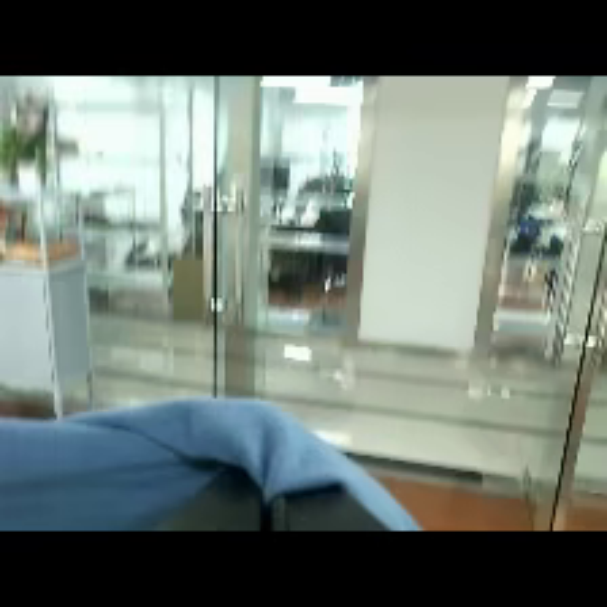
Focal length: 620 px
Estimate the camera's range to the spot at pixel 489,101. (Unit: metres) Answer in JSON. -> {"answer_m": 1.45}
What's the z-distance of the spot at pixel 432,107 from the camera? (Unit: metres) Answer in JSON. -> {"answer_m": 1.48}
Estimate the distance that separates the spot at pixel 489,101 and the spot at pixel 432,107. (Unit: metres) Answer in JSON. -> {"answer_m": 0.13}
